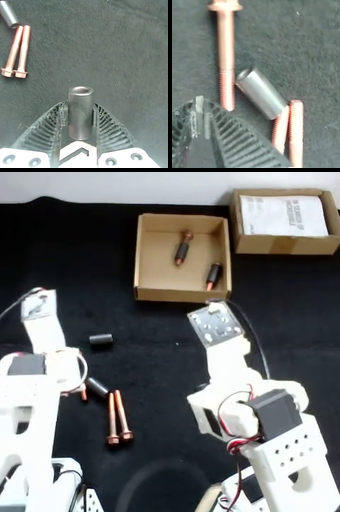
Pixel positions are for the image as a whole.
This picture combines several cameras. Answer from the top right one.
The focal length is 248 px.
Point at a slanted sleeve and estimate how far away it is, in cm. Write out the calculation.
Location: (261, 92)
Endpoints: (241, 71), (281, 113)
Size in the image = sqrt((281 - 241)^2 + (113 - 71)^2) = 58 px
Real size ≈ 3.6 cm
Distance = focal length * real size / size in the image = 248 * 3.6 / 58 = 15.4 cm
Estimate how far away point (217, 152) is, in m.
0.100
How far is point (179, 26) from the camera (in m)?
0.152
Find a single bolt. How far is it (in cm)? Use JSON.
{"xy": [225, 48], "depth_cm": 14.8}
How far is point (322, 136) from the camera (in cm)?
17.4
